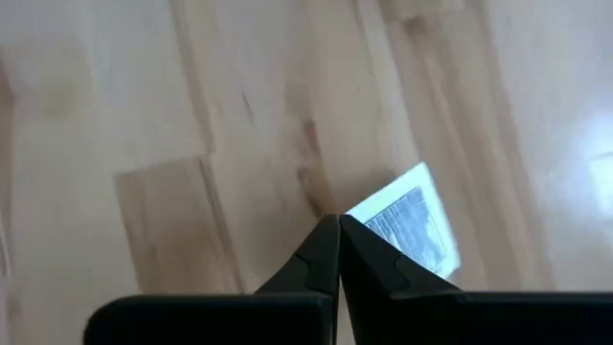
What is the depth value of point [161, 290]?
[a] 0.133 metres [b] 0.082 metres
a
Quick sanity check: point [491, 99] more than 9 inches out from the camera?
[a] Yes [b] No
b
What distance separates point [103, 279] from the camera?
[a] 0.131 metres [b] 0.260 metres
a
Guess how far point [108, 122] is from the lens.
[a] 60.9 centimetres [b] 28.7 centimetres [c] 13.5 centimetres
c
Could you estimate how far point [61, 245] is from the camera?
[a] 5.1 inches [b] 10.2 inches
a
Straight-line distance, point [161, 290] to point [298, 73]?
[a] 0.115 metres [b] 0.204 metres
a
